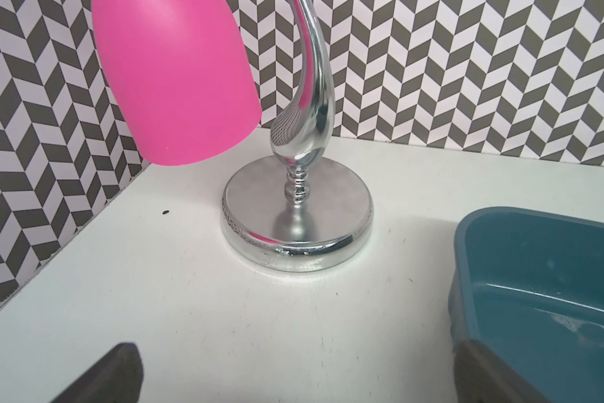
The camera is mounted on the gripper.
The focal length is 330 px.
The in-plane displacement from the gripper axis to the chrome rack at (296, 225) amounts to 1.7 cm to the right and 8.5 cm down.
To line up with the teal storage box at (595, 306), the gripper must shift right.
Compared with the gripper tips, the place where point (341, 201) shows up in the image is higher.
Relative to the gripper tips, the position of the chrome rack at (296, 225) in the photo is higher.
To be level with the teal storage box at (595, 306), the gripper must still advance 10.4 cm.
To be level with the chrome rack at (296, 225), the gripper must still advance 16.4 cm.
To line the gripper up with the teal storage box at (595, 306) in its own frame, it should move 23.1 cm to the right and 10.7 cm down.
